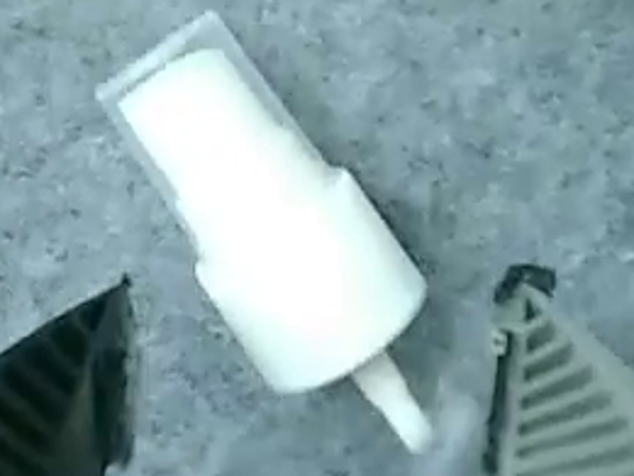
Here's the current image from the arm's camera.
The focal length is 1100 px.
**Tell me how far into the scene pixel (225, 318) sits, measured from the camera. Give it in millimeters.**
135 millimeters.

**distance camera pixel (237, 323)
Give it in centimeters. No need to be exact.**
13 centimeters.

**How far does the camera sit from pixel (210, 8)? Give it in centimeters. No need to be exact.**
13 centimeters.

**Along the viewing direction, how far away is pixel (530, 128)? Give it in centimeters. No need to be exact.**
14 centimeters.

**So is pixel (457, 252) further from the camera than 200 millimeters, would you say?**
No.

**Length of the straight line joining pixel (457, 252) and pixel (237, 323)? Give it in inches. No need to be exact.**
1 inch.

